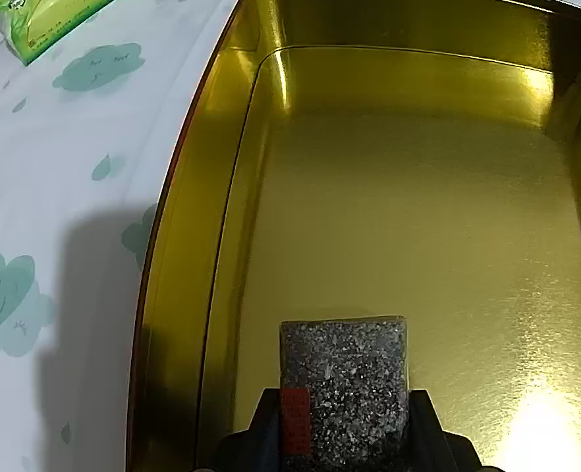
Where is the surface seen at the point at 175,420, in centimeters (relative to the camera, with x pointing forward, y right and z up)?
(10.7, -3.5, -5.2)

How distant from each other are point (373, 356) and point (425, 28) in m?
0.153

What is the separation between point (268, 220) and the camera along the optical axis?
0.158 meters

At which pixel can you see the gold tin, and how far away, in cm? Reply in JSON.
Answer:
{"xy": [229, 167], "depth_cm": 15.6}

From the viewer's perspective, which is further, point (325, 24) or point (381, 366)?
point (325, 24)

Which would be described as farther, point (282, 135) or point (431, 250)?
point (282, 135)

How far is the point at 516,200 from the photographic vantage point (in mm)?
148

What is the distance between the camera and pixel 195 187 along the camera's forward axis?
4.92 inches

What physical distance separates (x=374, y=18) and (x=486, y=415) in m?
0.173

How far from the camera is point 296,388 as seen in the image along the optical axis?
0.337 ft

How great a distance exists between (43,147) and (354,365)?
208 millimetres

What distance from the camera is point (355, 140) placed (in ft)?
0.551

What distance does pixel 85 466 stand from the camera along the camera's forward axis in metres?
0.128

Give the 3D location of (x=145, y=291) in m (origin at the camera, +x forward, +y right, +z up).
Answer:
(0.096, -0.036, -0.013)

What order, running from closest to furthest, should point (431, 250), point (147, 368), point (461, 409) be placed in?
point (147, 368) < point (461, 409) < point (431, 250)

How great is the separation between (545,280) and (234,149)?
0.434 ft

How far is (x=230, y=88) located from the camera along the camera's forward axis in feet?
0.482

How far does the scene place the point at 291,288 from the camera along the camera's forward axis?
5.73 inches

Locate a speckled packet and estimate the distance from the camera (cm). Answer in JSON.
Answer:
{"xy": [344, 378], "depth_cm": 10.2}
